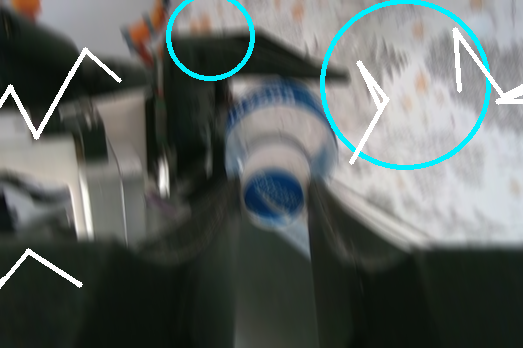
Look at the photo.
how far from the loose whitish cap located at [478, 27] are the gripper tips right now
Around 302 mm to the loose whitish cap located at [478, 27].
